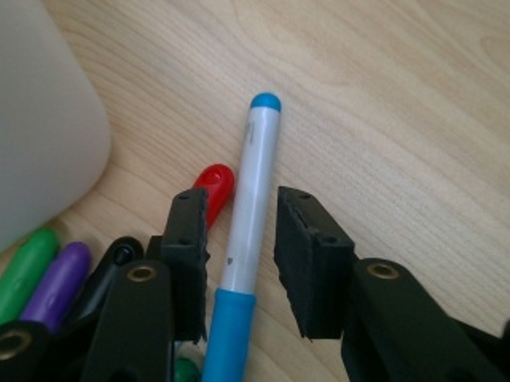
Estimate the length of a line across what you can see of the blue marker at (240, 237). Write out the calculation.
Actual size: about 1.3 cm
Endpoints: (229, 236), (261, 241)
Apparent size = sqrt((261 - 229)^2 + (241 - 236)^2) = 32 px
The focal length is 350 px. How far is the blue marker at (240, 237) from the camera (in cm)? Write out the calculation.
Depth = focal length * actual size / apparent size = 350 * 1.3 / 32 = 14.2 cm
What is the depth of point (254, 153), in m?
0.150
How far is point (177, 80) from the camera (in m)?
0.175
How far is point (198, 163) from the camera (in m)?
0.165
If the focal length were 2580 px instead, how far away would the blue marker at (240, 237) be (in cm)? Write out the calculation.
Depth = focal length * actual size / apparent size = 2580 * 1.3 / 32 = 104.8 cm
